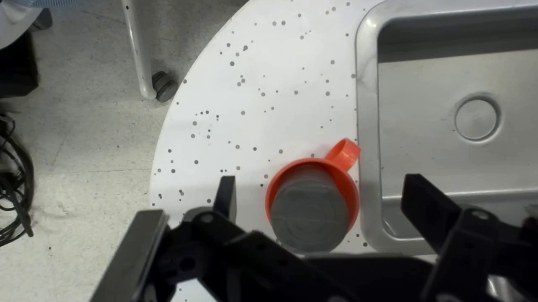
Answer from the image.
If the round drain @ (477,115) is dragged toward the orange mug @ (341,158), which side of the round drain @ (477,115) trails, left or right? Right
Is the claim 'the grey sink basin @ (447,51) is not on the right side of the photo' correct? No
